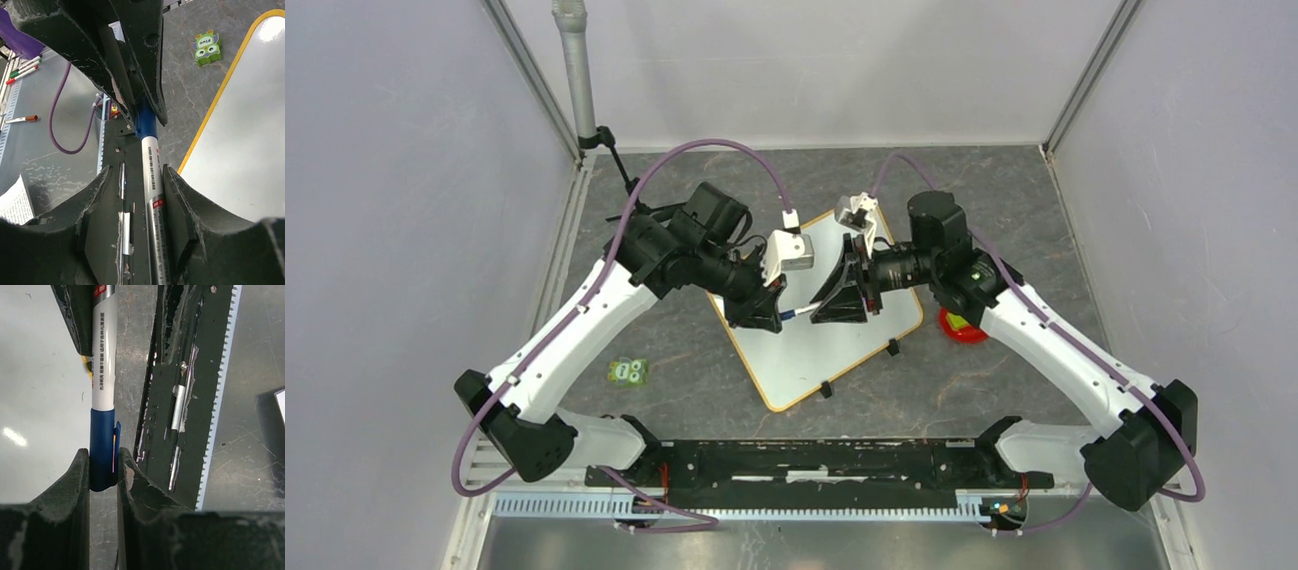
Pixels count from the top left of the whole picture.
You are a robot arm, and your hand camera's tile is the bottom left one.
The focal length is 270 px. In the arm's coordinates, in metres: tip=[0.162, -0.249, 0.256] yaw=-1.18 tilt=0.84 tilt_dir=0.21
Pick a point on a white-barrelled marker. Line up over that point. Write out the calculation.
White-barrelled marker: at (102, 362)
Where the gripper would land: (104, 454)
Gap right in the image ~ -0.006 m
Gap up in the image ~ 0.045 m
Image right, in the arm's axes = (cos(yaw), sin(yaw)) = (cos(-1.18), sin(-1.18)) = (0.381, -0.925)
Image up, in the arm's axes = (-sin(yaw), cos(yaw)) = (0.925, 0.381)
Move = gap right * image right + gap up * image up = -0.006 * (0.381, -0.925) + 0.045 * (0.925, 0.381) = (0.039, 0.023) m
Target = tip + move = (0.162, -0.249) + (0.039, 0.023) = (0.201, -0.226) m
Distance to move = sqrt(0.039**2 + 0.023**2) = 0.045 m
Lined up before the move (within 0.02 m)? 0.045 >= 0.02, so no
